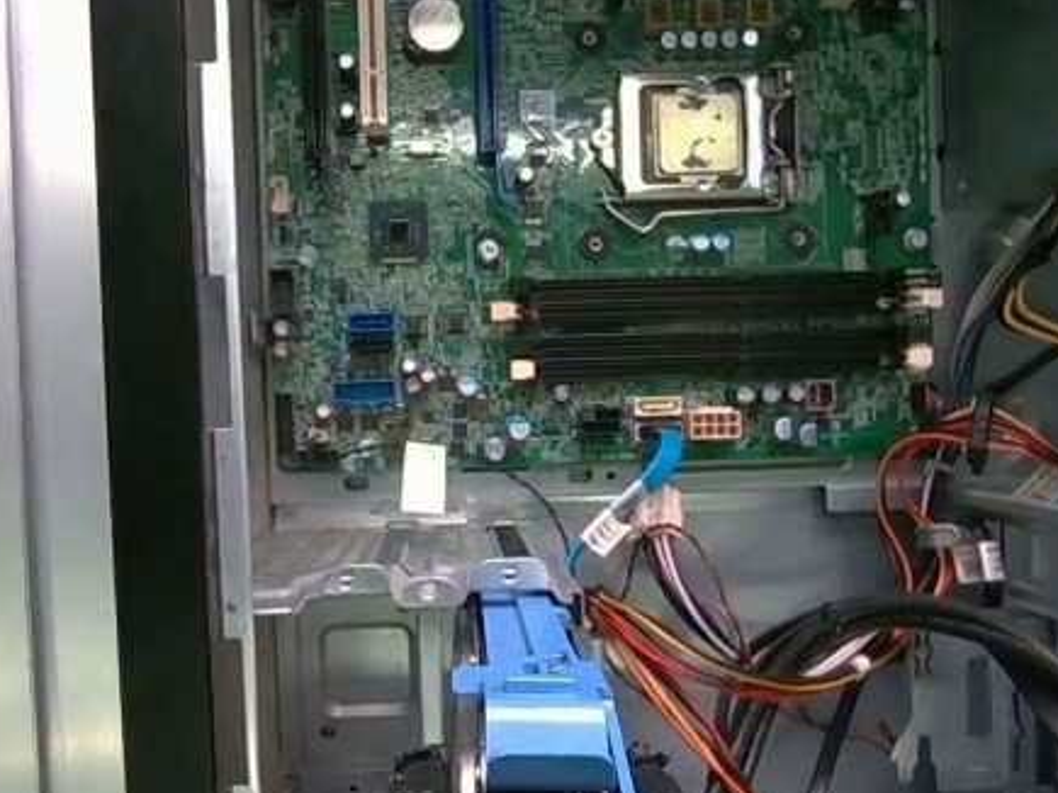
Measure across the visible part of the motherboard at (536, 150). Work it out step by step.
True size ≈ 24.9 cm
Edge pixels: (263, 154), (930, 145)
Size in the image = √((930 − 263)² + (154 − 145)²) = 667 px
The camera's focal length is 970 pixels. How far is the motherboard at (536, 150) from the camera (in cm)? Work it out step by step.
Depth = focal length × true size ÷ size in the image = 970 × 24.9 ÷ 667 = 36.2 cm
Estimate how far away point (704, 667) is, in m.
0.309
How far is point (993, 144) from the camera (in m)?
0.333
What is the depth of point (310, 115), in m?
0.349
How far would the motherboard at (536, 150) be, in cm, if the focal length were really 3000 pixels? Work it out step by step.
Depth = focal length × true size ÷ size in the image = 3000 × 24.9 ÷ 667 = 112.0 cm
